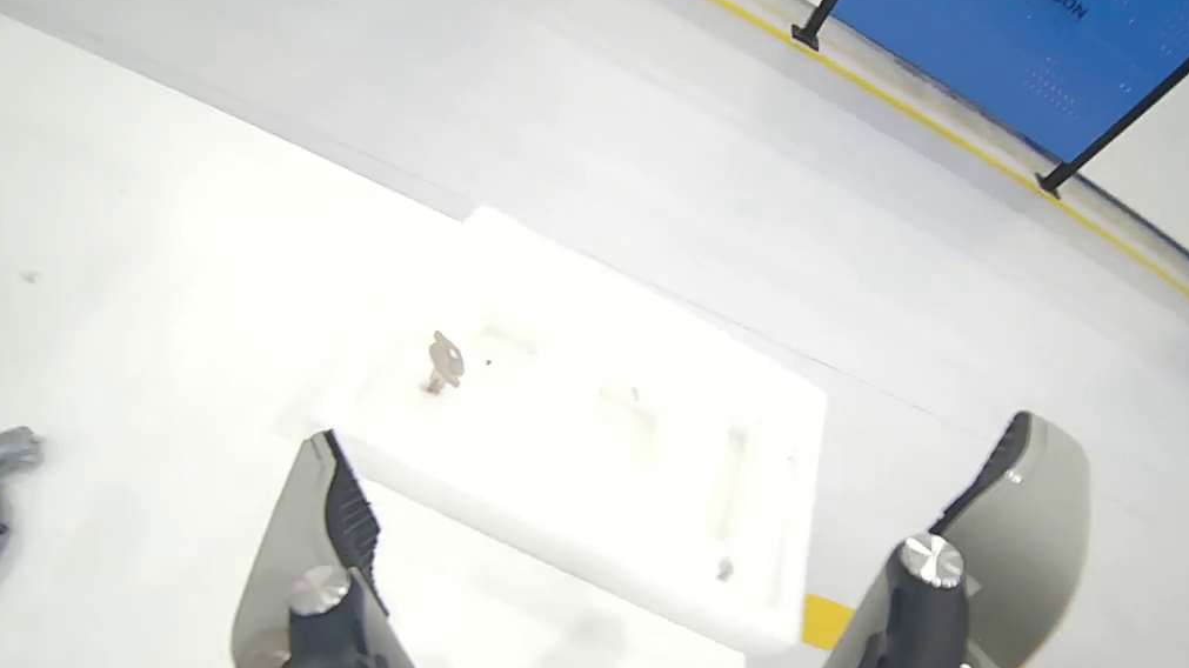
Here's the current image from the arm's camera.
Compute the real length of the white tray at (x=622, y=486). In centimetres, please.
30
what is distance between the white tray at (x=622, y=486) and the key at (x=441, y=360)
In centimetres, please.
13
